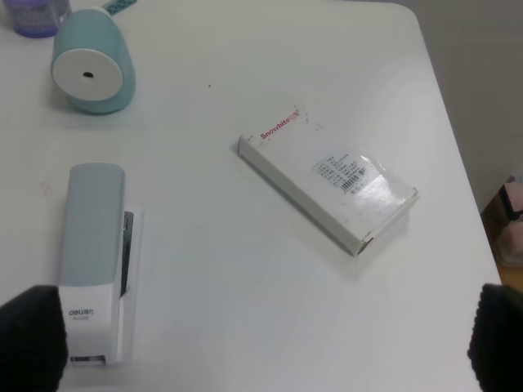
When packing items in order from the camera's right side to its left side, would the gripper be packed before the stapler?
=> Yes
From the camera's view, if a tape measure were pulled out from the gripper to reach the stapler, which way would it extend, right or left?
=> Left
